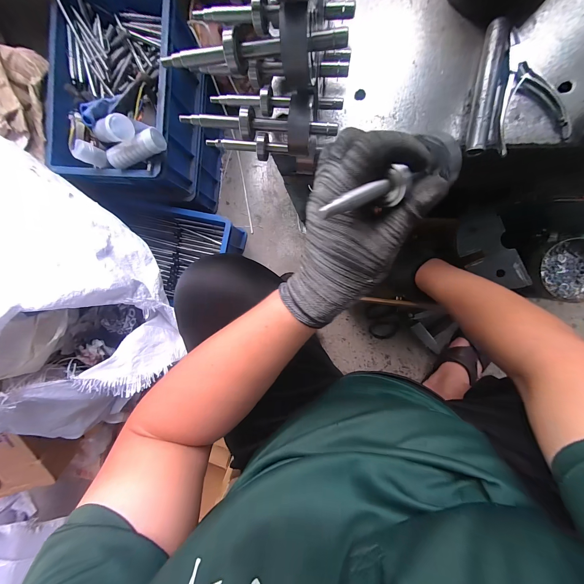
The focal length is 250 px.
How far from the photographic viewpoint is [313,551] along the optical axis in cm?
18.9

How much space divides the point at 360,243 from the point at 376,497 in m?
0.226

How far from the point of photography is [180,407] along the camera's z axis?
25.7 centimetres

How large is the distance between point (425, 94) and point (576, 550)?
0.434 metres

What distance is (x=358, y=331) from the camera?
0.771m

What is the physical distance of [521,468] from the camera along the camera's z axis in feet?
0.913

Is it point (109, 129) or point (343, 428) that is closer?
point (343, 428)

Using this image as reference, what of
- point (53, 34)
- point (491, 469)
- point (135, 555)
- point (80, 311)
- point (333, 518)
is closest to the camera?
point (135, 555)

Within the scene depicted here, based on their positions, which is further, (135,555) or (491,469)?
(491,469)

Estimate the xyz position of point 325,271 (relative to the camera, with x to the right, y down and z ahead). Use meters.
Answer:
(0.027, -0.017, 0.200)

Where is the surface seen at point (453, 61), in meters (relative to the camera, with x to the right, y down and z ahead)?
(0.194, -0.277, 0.300)

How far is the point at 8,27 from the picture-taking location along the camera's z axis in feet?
3.041

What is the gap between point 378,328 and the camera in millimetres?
756

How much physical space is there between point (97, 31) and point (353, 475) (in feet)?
3.314

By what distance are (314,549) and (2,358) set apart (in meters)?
0.499

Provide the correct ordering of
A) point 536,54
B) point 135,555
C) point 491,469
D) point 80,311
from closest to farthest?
point 135,555
point 491,469
point 536,54
point 80,311

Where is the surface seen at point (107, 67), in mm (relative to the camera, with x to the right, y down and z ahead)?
(-446, -543, 603)

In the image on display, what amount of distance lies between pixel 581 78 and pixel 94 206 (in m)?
0.792

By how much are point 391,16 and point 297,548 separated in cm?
55.9

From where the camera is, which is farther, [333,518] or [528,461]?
[528,461]

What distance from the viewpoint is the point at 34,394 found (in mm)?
429

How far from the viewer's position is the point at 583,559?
0.519ft

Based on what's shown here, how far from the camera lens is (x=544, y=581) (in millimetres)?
151
